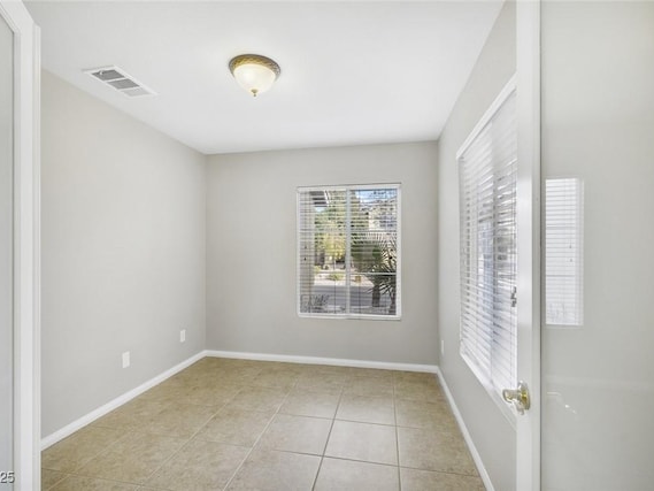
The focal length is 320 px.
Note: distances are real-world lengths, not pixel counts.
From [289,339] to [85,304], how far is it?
2.13 metres

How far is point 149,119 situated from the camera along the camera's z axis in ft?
9.67

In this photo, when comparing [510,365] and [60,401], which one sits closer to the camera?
[510,365]

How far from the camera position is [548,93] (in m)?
0.81

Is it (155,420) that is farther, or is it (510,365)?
(155,420)

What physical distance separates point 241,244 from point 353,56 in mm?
2615

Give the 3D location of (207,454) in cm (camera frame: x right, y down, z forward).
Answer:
(-79, 137, 209)

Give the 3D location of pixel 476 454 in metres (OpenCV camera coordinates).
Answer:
(0.92, 1.30, 2.03)

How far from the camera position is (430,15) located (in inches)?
65.5

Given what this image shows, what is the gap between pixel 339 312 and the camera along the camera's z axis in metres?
3.83

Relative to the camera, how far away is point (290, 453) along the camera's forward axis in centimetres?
212

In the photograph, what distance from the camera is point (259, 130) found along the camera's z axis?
3.26 m

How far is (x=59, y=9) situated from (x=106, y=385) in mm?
2605

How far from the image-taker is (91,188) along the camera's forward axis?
247 centimetres

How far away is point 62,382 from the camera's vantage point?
224 cm

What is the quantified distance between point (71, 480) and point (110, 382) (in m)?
0.91

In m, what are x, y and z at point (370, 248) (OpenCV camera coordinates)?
(0.50, 0.04, 3.75)

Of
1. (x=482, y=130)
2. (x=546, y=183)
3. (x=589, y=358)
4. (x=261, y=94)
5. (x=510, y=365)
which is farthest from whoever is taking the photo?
(x=261, y=94)

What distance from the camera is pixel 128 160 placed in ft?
9.34

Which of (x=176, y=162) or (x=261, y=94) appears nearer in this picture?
(x=261, y=94)

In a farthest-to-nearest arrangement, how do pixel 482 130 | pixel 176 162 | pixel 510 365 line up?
pixel 176 162 > pixel 482 130 > pixel 510 365

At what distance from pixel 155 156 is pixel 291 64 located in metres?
1.90

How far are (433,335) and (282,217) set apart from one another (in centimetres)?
219
